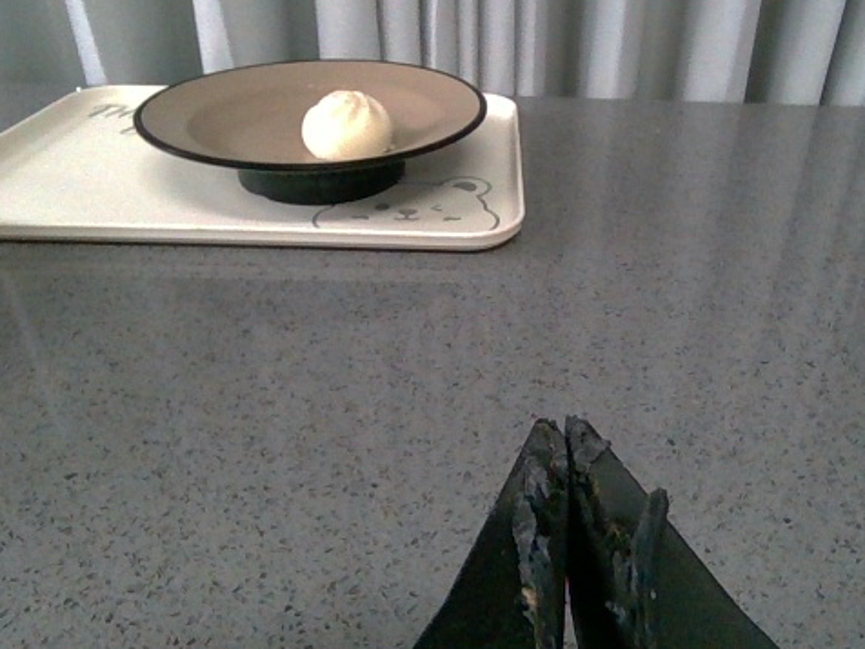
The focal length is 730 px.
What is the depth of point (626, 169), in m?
0.534
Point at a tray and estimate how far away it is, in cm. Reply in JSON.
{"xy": [71, 175], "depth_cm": 50.2}
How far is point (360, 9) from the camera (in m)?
0.649
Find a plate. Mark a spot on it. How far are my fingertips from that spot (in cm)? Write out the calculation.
Where the fingertips would meet: at (543, 438), depth ≈ 10.0 cm
Plate: at (237, 117), depth ≈ 51.4 cm
Forward = object depth − fingertip depth = 51.4 − 10.0 = 41.4 cm
Right of the fingertips ≈ -18.5 cm
Down from the fingertips ≈ -13.6 cm
Straight-line distance = √(forward² + right² + down²) = √(41.4² + (-18.5)² + (-13.6)²) = 47.3 cm
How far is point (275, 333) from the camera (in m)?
0.344
